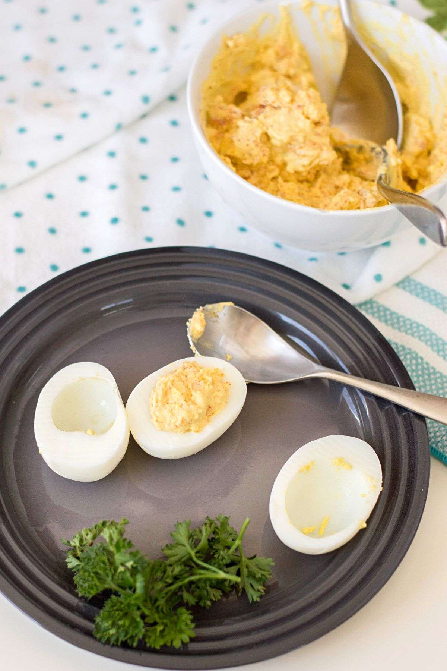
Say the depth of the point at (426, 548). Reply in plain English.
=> Estimated at 459 millimeters.
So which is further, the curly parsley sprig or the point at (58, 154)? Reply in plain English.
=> The point at (58, 154), I'd say.
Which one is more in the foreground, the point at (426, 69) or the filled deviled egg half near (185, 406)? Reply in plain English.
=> The filled deviled egg half near (185, 406) is in front.
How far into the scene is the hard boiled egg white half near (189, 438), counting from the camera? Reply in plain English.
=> About 452 millimeters from the camera.
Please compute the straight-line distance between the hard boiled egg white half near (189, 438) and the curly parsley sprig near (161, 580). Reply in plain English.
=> Straight line: 67 millimeters.
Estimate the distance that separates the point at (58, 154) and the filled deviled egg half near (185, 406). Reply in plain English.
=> They're about 199 millimeters apart.
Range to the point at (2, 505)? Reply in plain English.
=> The point at (2, 505) sits about 444 millimeters away.
